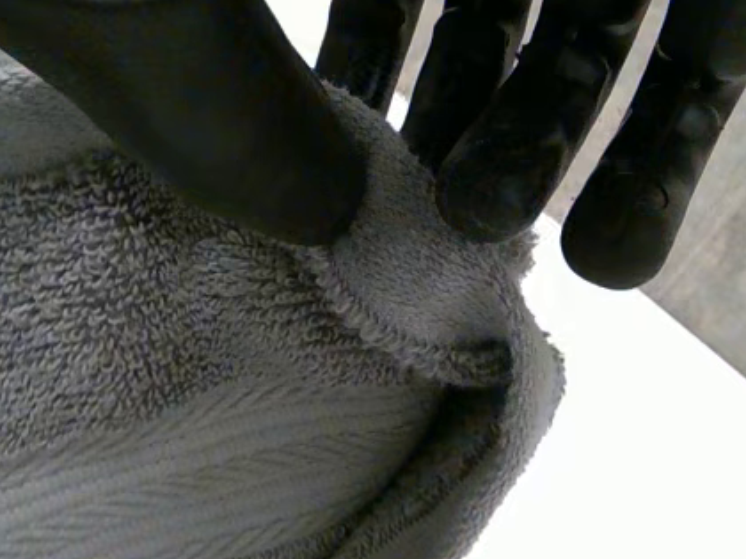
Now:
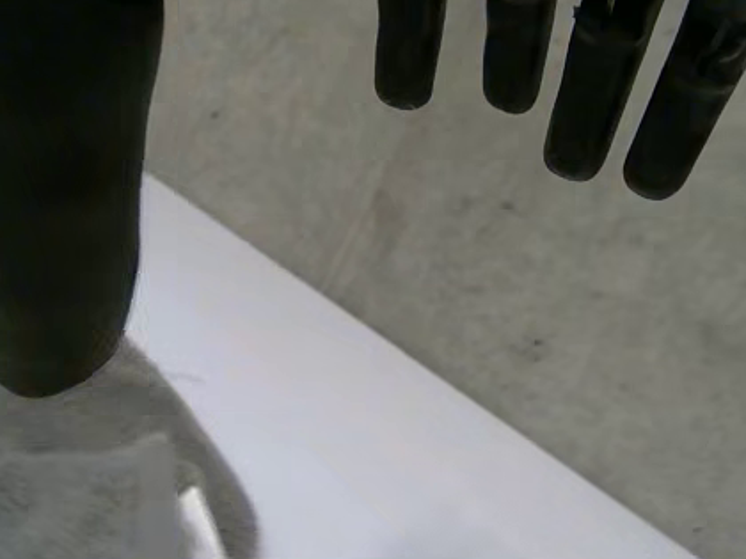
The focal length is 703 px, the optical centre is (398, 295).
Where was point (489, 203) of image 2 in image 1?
out of view
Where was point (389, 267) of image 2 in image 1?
[735, 287]
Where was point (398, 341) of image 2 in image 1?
[732, 359]
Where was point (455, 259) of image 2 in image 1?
out of view
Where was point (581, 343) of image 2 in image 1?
out of view
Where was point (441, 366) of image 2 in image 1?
out of view
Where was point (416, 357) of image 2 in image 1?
out of view
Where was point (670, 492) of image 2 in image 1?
out of view
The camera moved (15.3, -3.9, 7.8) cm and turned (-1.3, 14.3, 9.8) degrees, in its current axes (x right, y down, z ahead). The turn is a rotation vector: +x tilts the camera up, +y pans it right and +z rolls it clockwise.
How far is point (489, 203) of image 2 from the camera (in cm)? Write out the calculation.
In image 1: out of view, so can't triangulate
Depth ≈ 61.4 cm
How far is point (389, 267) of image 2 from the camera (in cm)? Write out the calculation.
In image 1: (735, 287)
Lens distortion: small
Without the rotation = (735, 287) rotated by (1.3, -14.3, -9.8) degrees = (533, 234)
Shift in x = 533 - 389 = 144 px
Pixels from centre = 533 - 398 = 135 px
Depth = (focal length × move right - pixels from centre × move ahead) / shift = (703 × 15.3 - 135 × 7.8) / 144 = (10755.9 - 1053) / 144 = 9702.9 / 144 = 67.4 cm
